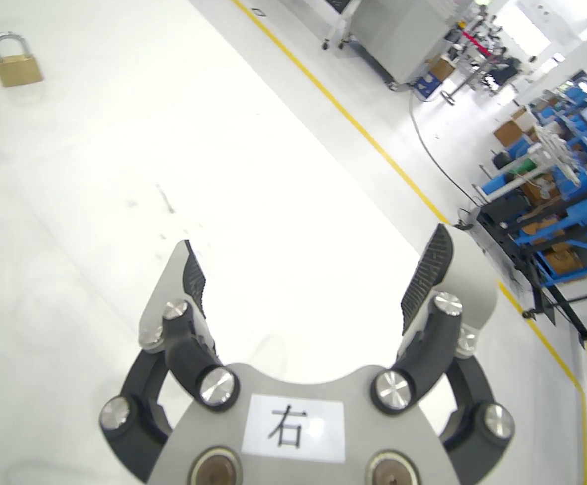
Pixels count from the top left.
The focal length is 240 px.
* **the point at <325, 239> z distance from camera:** 0.35 m
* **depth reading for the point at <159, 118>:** 0.31 m
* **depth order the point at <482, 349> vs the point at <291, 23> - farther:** the point at <291, 23>
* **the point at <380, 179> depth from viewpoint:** 1.69 m
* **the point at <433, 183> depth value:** 1.99 m
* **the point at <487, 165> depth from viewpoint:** 2.76 m
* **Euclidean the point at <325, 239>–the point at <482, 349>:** 1.82 m
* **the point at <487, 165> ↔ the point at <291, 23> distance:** 2.80 m
